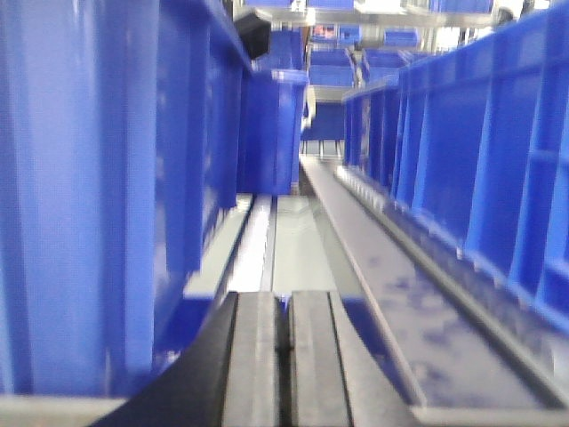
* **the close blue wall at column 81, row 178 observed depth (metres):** 0.158
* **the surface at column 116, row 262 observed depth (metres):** 0.180
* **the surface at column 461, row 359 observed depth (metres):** 0.218
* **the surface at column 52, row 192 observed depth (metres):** 0.157
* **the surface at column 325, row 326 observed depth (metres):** 0.091
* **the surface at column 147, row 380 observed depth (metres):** 0.194
